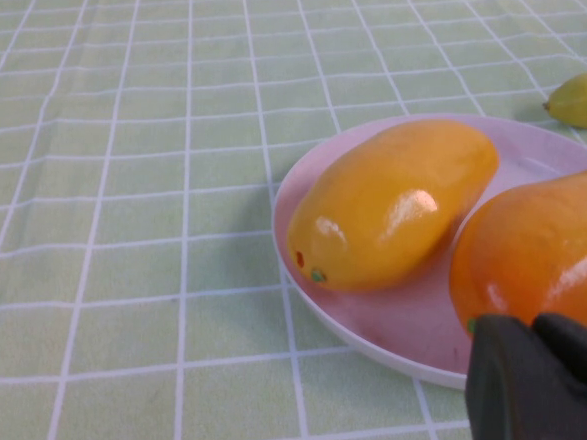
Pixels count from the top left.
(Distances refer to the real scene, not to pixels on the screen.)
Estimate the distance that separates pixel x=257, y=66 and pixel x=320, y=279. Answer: Just about 0.250 meters.
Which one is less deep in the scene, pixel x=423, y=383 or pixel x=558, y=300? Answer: That's pixel x=558, y=300.
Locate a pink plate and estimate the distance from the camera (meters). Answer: x=373, y=327, 0.265 meters
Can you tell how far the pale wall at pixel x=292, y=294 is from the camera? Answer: I can't see the pale wall here.
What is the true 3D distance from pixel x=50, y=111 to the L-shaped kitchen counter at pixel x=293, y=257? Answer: This photo doesn't show any L-shaped kitchen counter.
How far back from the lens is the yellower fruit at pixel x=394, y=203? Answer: 0.249 meters from the camera.
